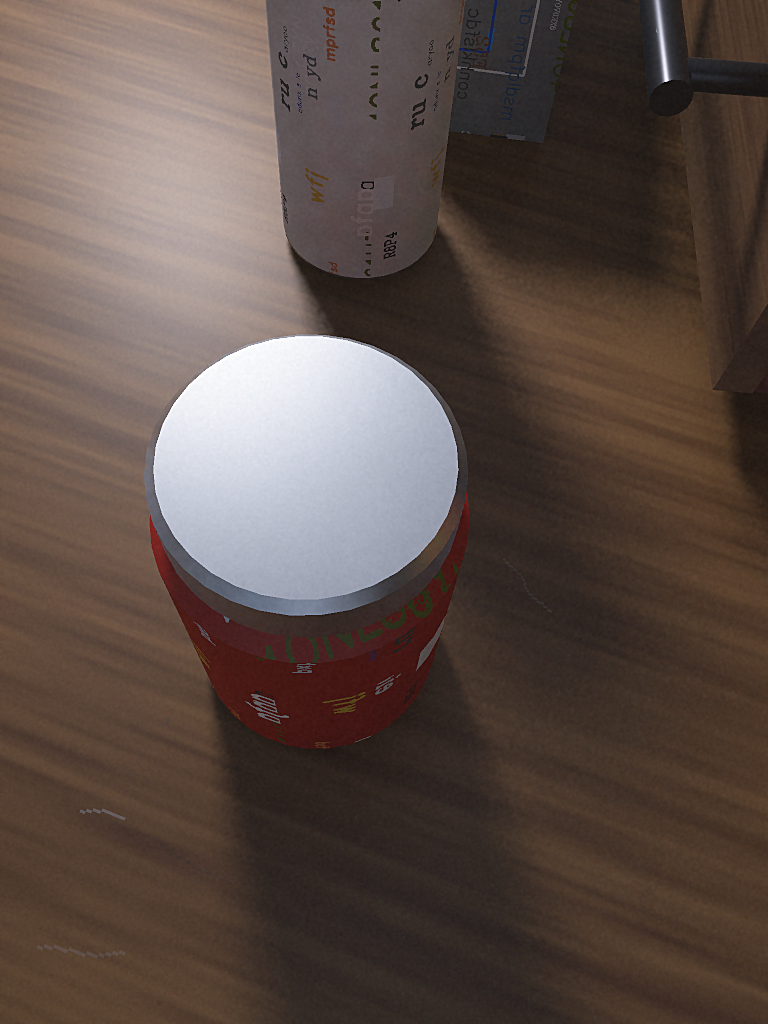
the jar at [310, 531] camera depth:
151 millimeters
the surface at [581, 361] camera depth:
291 millimeters
the surface at [382, 595] camera depth:
148 millimeters
the surface at [290, 650] camera depth:
160 millimeters
